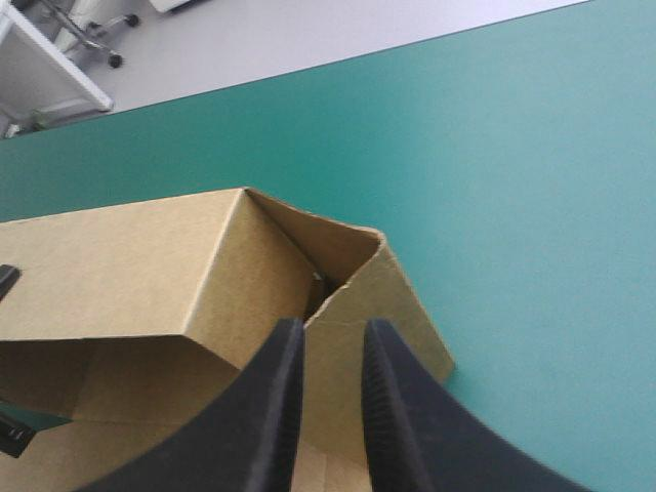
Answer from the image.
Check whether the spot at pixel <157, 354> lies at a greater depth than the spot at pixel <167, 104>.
No.
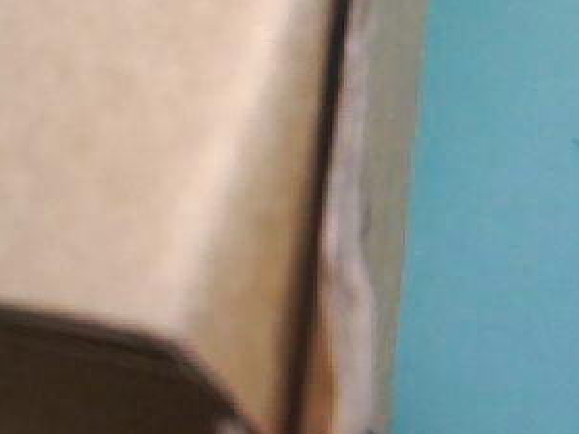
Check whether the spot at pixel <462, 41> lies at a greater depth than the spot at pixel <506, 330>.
Yes.
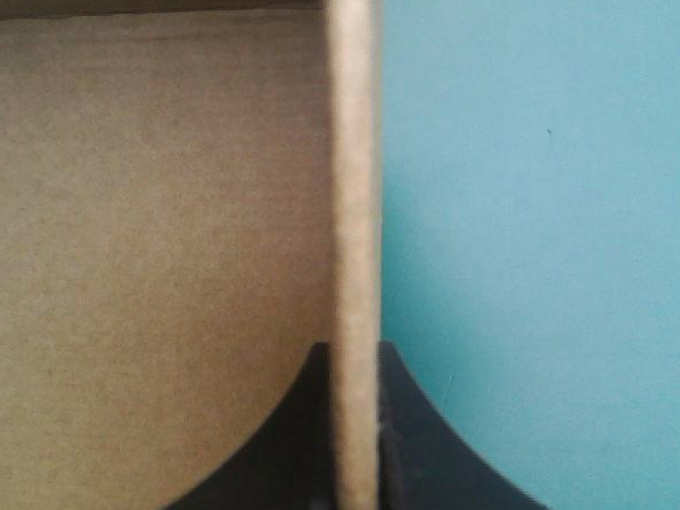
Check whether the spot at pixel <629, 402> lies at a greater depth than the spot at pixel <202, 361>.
Yes.
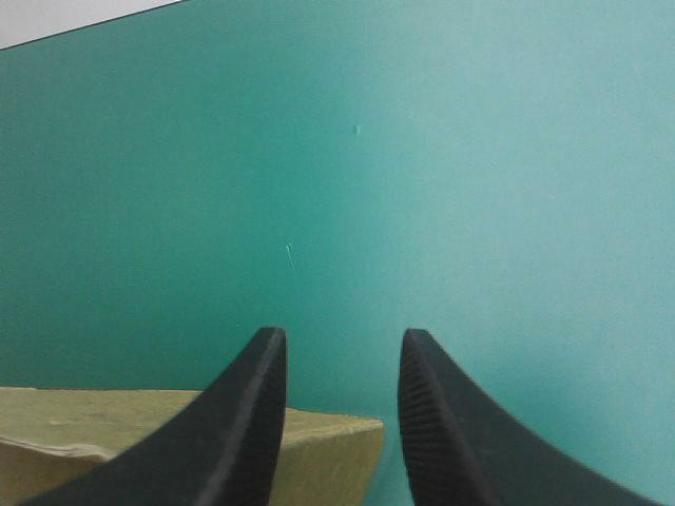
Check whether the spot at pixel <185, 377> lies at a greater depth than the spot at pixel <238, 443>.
Yes.
